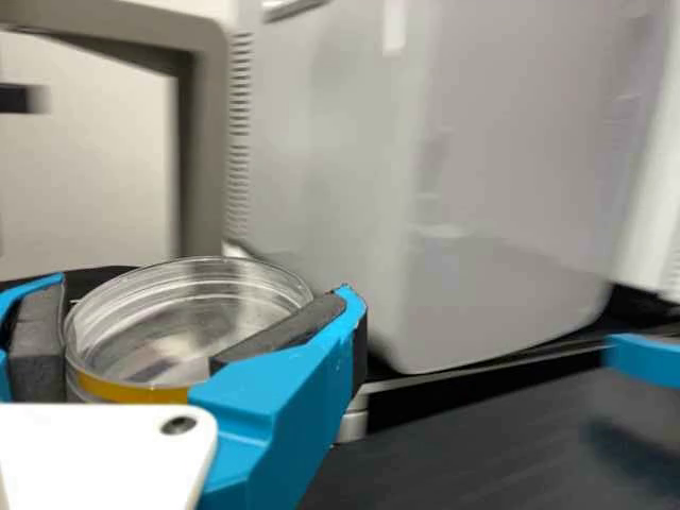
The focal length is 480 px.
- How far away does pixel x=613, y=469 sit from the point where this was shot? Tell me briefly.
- Relative to the camera, pixel x=613, y=469 sits at a depth of 24.3 centimetres.
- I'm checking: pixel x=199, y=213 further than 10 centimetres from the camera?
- Yep
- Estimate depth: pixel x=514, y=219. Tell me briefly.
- The camera sees pixel x=514, y=219 at a depth of 32.6 centimetres.
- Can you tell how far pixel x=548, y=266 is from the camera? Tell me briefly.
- Relative to the camera, pixel x=548, y=266 sits at a depth of 35.0 centimetres.
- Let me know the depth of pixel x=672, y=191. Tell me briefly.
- Pixel x=672, y=191 is at a depth of 40.2 centimetres.
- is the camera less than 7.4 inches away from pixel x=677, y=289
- Nope
